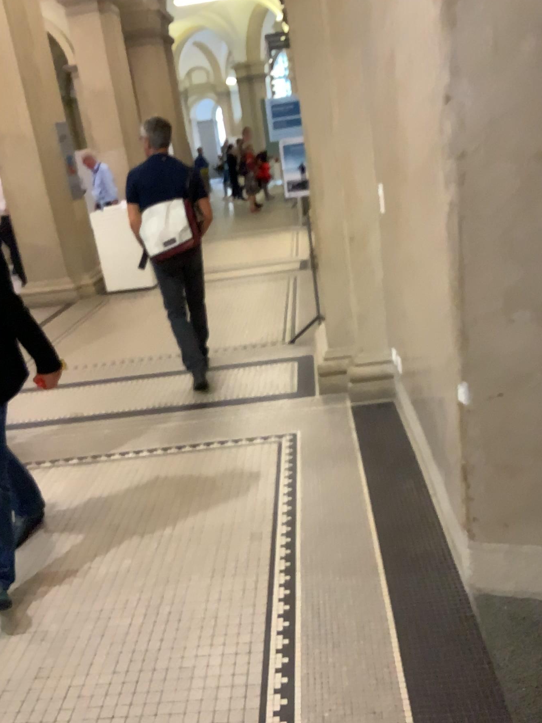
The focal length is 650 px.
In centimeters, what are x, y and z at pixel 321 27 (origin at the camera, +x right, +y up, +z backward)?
(26, 172, -335)

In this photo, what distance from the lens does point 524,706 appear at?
5.67 feet

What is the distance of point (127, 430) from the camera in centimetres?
390

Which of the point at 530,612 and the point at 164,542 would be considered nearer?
the point at 530,612

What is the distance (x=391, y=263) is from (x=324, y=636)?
191cm

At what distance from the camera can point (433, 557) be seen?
2.38 meters

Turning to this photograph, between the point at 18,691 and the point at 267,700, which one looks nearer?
the point at 267,700

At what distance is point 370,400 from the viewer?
152 inches

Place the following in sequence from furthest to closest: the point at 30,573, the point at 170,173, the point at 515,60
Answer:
the point at 170,173 > the point at 30,573 > the point at 515,60

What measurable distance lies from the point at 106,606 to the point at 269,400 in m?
1.92

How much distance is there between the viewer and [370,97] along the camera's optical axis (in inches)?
114

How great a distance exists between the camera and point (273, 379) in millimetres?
4406

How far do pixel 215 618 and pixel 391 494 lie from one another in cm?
97

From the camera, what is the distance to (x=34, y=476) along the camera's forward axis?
3482 mm

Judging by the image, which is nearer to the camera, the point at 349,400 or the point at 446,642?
the point at 446,642

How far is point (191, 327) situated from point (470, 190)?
298 cm

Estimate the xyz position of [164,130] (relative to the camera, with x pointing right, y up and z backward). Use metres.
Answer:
(-0.70, 1.51, -4.25)

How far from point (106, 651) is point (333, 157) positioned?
2.70m

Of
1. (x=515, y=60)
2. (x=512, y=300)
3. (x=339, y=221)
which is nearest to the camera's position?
(x=515, y=60)

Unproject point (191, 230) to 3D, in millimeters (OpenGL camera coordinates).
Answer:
(-531, 874, -4343)

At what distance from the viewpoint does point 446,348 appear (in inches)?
81.0

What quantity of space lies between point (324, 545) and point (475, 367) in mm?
1021

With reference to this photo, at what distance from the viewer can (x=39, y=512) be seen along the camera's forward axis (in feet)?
8.88
